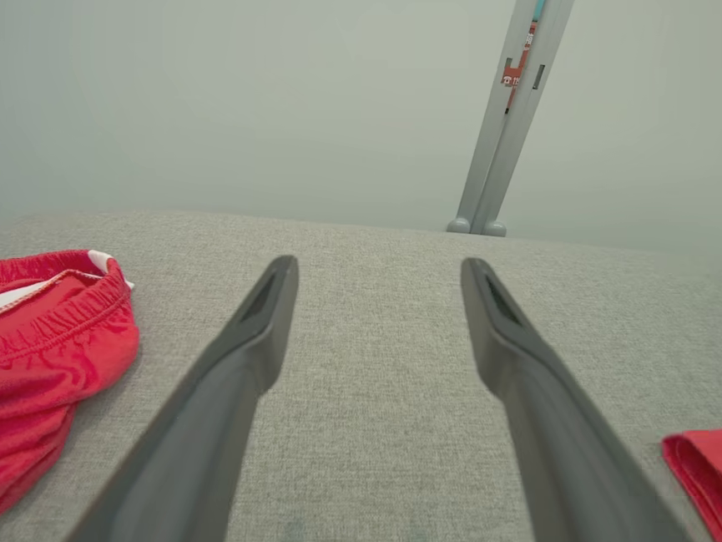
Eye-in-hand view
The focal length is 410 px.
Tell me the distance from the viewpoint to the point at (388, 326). Around 26.5 cm.
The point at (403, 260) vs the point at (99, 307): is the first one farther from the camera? Yep
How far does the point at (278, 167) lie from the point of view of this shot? It's roughly 63.5 cm from the lens.
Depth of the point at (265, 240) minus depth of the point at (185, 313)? 8.5 cm.
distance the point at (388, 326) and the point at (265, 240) I'd say 13.7 cm.
